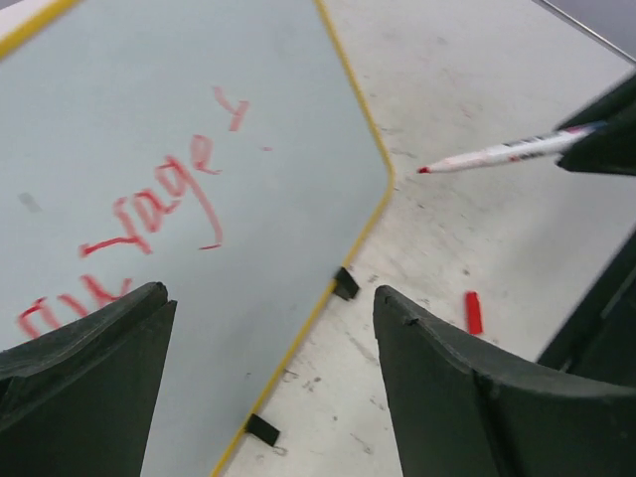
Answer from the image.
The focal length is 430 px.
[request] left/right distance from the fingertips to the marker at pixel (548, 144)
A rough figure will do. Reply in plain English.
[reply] Measured left/right from the fingertips, the marker at pixel (548, 144) sits 13 centimeters to the right.
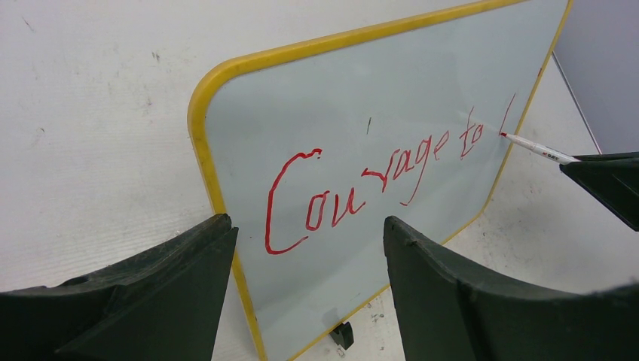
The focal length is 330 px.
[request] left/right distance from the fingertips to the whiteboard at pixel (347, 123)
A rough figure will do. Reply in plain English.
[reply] Measured left/right from the fingertips, the whiteboard at pixel (347, 123) sits 2 centimeters to the right.
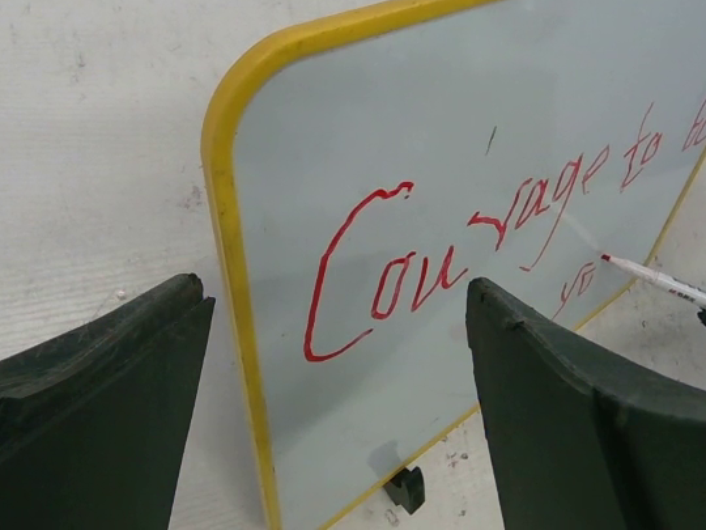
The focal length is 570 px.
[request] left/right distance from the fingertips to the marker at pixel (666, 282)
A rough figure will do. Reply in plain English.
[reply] Measured left/right from the fingertips, the marker at pixel (666, 282) sits 20 centimeters to the right.
